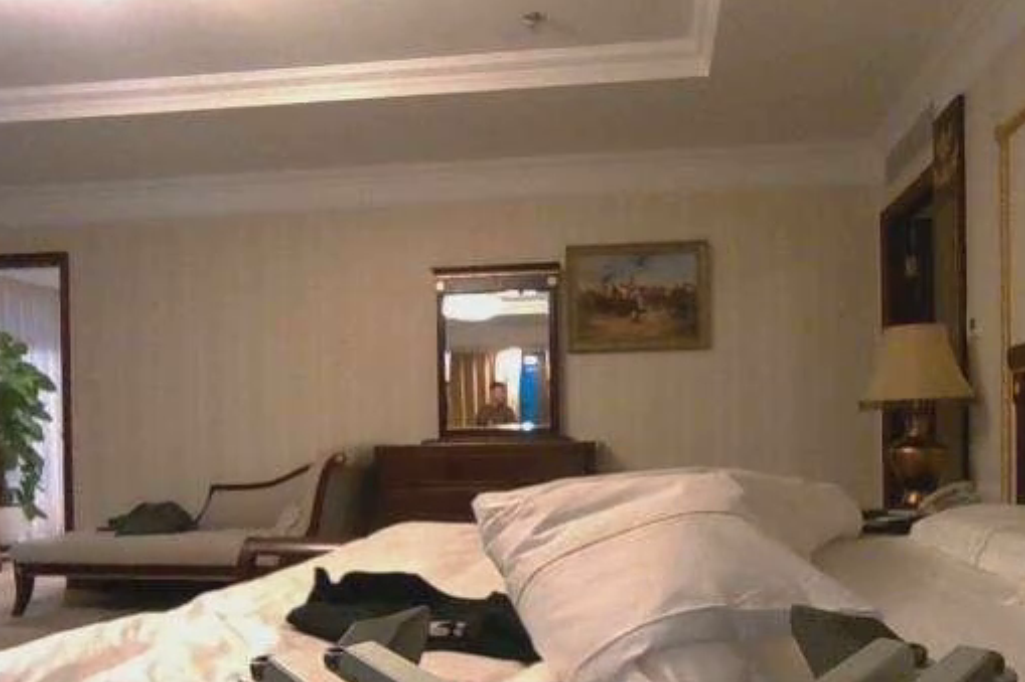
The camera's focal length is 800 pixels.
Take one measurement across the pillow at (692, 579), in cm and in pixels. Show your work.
Physical span ≈ 44.7 cm
Edge pixels: (507, 582), (831, 577)
Apparent span = √((831 - 507)² + (582 - 577)²) = 324 px
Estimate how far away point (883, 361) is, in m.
3.03
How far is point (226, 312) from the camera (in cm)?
456.8
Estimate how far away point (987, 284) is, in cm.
287.7
